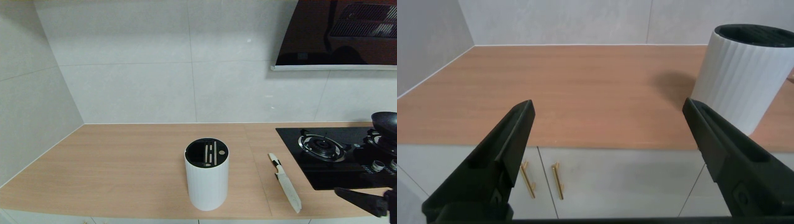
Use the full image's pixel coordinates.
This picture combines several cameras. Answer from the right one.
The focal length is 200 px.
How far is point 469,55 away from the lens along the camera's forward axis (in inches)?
31.69

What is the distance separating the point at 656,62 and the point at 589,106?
0.363m

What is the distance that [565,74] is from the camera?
65.9 centimetres

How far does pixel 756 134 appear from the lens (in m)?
0.429

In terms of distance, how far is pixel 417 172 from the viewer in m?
0.535

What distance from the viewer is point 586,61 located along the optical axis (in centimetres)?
74.8

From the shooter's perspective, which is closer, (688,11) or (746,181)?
(746,181)

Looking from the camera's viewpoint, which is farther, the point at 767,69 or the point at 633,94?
the point at 633,94

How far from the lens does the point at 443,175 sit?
0.538 meters

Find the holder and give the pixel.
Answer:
[744,68]

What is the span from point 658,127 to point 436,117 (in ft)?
1.748

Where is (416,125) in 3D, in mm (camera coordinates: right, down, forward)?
(-421, 25, 469)

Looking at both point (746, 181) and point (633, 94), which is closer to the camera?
point (746, 181)

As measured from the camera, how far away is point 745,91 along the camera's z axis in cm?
35.9

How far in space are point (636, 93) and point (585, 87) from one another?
145 mm

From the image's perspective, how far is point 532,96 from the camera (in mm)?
547

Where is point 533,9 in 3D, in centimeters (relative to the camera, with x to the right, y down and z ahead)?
(-24.3, -41.9, 80.0)

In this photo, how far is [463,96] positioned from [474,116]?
0.395 ft
